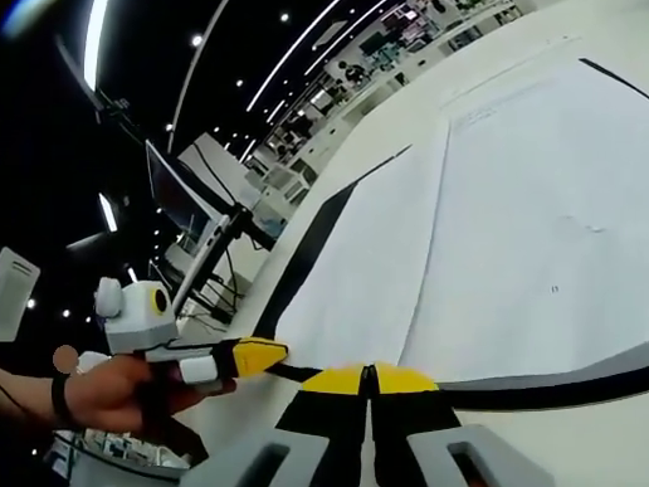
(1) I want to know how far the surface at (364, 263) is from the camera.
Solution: about 22.2 centimetres
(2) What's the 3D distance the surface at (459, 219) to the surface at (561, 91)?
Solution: about 16.7 centimetres
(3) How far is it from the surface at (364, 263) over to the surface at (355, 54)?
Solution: about 609.4 centimetres
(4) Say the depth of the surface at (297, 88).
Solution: about 509.9 centimetres
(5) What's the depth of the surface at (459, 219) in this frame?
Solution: about 15.2 centimetres
